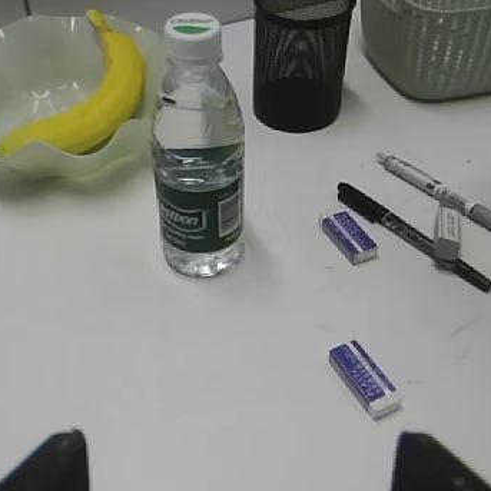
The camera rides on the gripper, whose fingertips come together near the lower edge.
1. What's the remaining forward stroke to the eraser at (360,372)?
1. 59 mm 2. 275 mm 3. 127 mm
2
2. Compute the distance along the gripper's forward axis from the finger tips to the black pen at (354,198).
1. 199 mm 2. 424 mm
2
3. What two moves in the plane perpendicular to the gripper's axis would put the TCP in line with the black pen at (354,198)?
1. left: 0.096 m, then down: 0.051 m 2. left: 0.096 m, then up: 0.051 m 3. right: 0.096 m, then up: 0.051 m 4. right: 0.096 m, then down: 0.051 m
4
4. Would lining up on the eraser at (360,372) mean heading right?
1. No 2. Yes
2
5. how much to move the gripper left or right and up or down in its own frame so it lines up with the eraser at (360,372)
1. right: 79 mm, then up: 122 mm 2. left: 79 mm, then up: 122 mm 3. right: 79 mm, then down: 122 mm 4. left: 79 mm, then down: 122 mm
3
